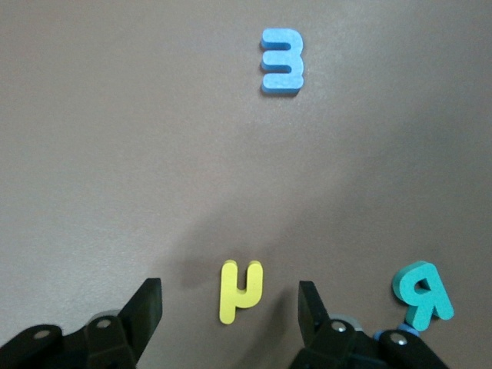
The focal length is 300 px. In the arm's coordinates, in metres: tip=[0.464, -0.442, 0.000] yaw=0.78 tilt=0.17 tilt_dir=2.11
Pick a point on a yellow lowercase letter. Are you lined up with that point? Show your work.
Yellow lowercase letter: at (239, 290)
Spot straight below the gripper: (229, 300)
Offset right in the image ≈ 0.006 m
Offset up in the image ≈ 0.004 m
Image right, in the arm's axes = (cos(yaw), sin(yaw)) = (cos(0.78), sin(0.78)) = (0.711, 0.703)
Image up, in the arm's axes = (-sin(yaw), cos(yaw)) = (-0.703, 0.711)
Move = offset right * image right + offset up * image up = 0.006 * (0.711, 0.703) + 0.004 * (-0.703, 0.711) = (0.001, 0.007) m
Target = tip + move = (0.464, -0.442) + (0.001, 0.007) = (0.465, -0.435) m
Distance to move = sqrt(0.001^2 + 0.007^2) = 0.007 m
Lined up (within 0.02 m)? 0.007 < 0.02, so yes
